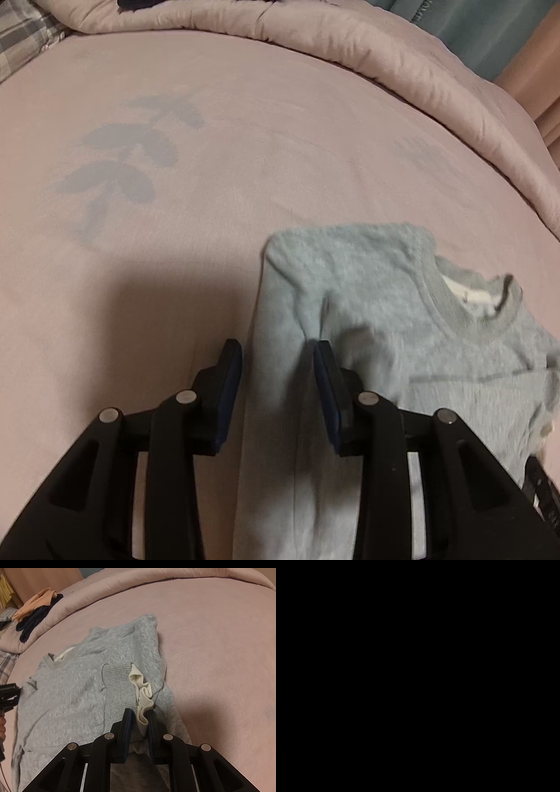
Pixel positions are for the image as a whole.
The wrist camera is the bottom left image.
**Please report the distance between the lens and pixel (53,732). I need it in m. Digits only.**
0.141

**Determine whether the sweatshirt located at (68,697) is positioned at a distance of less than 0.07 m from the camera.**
no

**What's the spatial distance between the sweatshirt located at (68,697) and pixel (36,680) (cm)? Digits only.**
17.7

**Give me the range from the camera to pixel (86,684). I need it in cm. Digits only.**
16.5

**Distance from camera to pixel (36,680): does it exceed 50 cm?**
no

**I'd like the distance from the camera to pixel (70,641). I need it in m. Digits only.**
0.282

